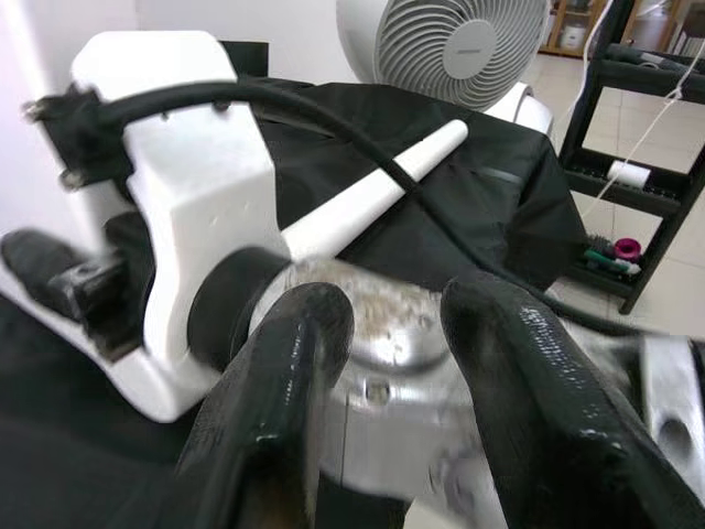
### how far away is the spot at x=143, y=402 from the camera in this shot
about 19.0 cm

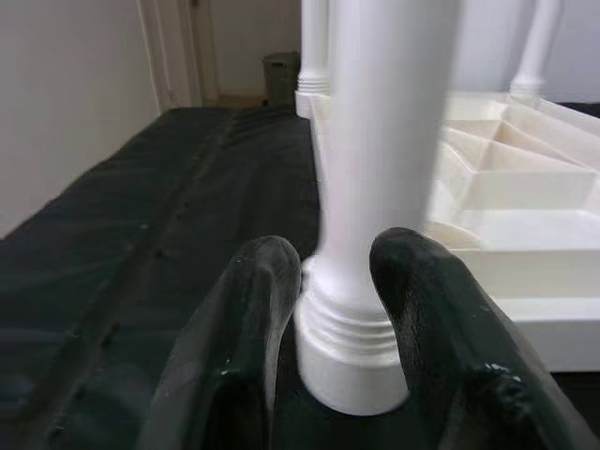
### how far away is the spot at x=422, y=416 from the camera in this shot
about 7.0 cm

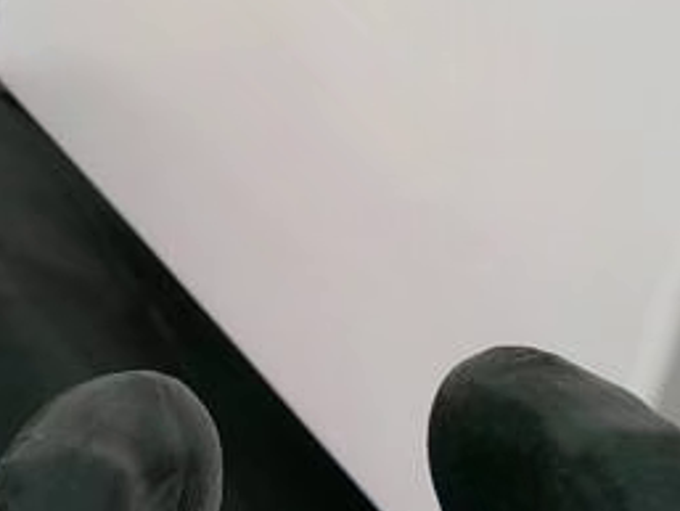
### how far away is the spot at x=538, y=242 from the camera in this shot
about 20.8 cm

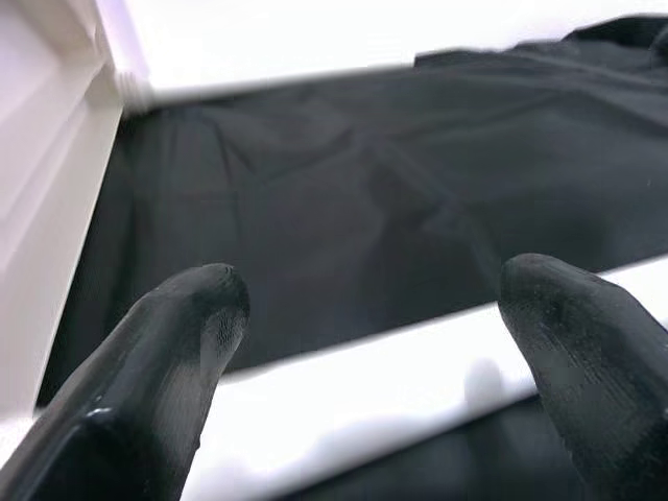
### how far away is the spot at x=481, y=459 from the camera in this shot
about 13.2 cm

